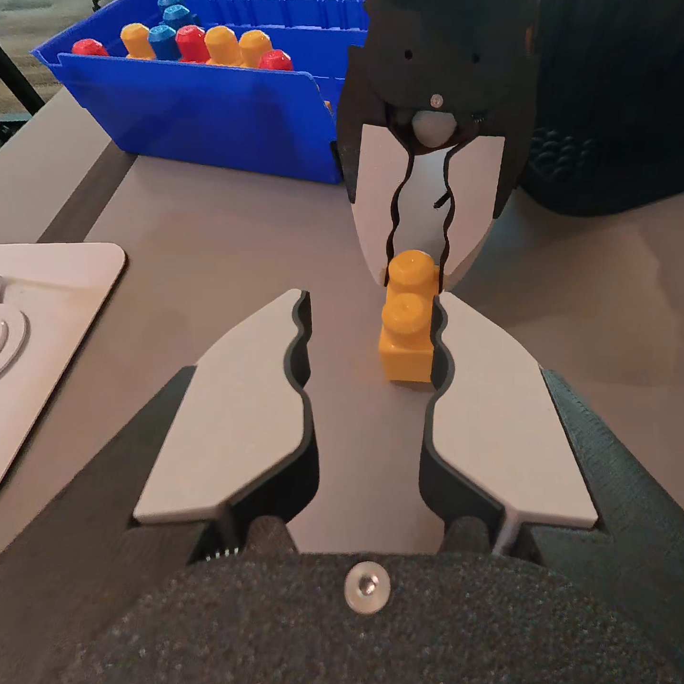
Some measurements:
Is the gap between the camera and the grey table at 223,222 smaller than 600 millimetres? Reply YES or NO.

YES

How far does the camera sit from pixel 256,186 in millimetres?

372 millimetres

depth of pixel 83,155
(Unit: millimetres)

448 millimetres

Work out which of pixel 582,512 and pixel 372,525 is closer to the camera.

pixel 582,512

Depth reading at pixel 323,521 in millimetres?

213 millimetres

